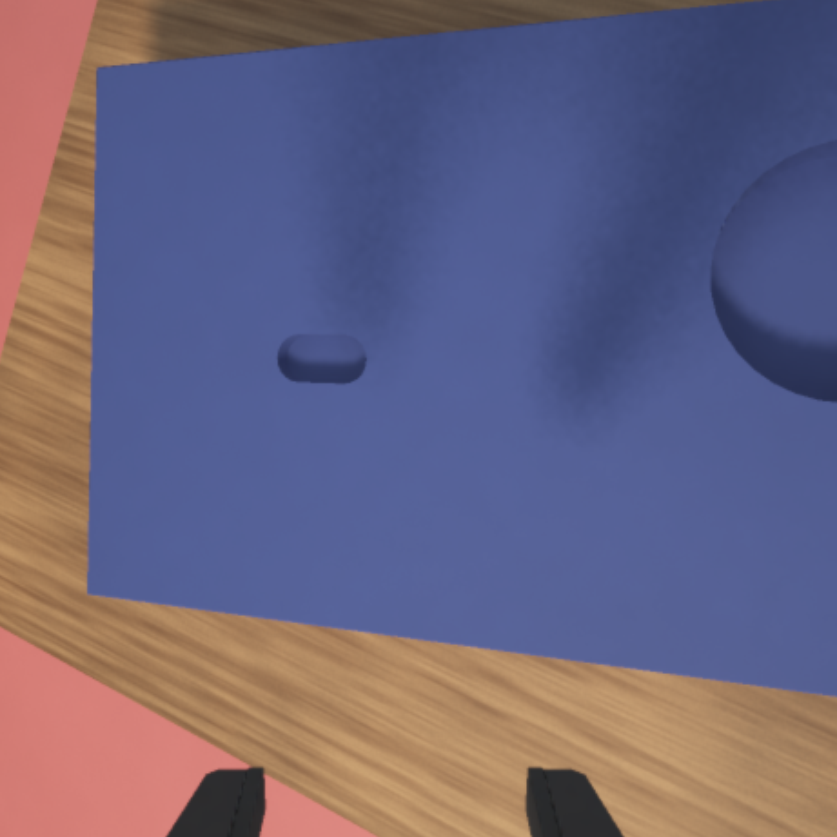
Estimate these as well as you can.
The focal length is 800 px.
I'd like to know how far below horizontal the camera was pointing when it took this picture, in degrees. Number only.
73
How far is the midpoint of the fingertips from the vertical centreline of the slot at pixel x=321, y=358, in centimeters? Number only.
6.9
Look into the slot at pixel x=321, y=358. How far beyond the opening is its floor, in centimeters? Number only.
0.5
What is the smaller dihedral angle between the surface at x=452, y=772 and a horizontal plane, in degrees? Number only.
0
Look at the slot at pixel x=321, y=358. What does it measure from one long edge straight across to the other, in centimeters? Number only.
1.0
